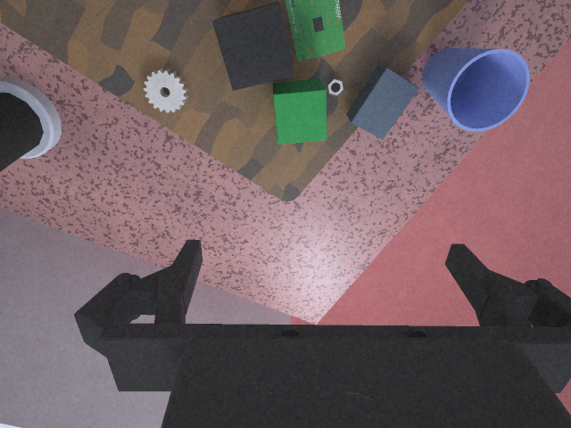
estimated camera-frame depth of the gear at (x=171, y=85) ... 39.1 cm
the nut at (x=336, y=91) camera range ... 40.6 cm
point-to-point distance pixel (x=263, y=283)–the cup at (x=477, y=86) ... 39.8 cm
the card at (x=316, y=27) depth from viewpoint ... 37.4 cm
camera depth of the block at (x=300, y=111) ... 36.8 cm
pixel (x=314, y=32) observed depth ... 37.7 cm
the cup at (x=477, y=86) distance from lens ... 38.2 cm
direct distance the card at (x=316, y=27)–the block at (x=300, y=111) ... 9.3 cm
